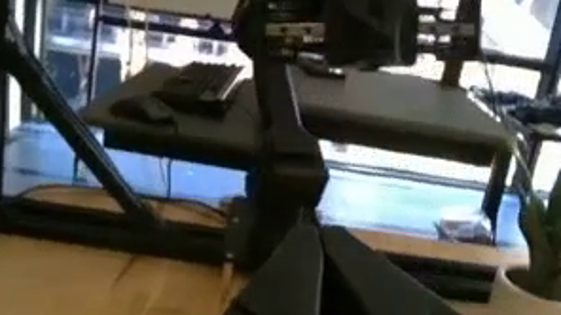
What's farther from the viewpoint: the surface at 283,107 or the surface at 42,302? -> the surface at 283,107
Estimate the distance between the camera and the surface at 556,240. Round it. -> 66 cm
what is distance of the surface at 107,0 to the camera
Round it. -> 344 cm
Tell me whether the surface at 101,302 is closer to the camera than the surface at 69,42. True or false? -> true
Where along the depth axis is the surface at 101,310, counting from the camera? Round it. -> 64 cm
